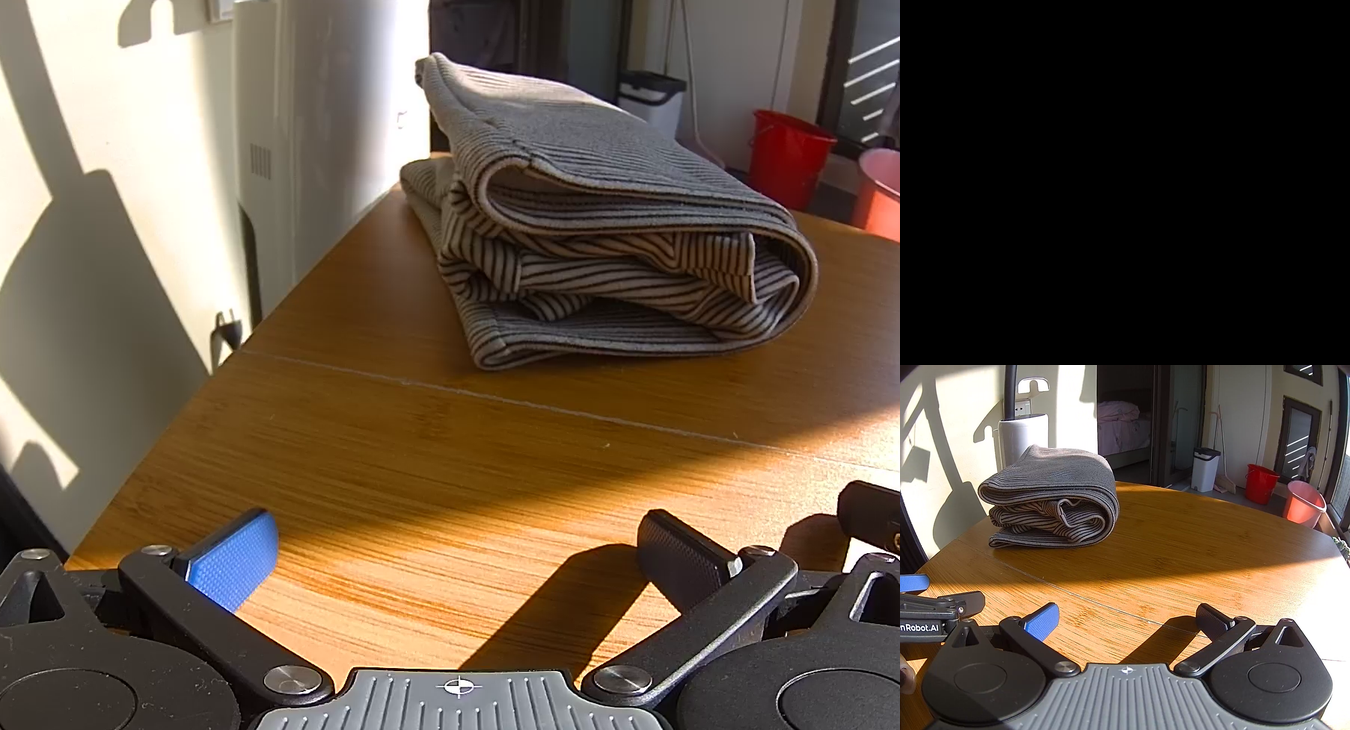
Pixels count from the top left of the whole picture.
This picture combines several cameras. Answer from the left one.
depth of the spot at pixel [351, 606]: 11.9 cm
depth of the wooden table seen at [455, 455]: 15.3 cm
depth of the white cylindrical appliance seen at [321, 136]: 28.6 cm
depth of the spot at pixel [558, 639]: 11.5 cm
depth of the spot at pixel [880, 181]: 142.2 cm
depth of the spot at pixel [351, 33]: 24.9 cm
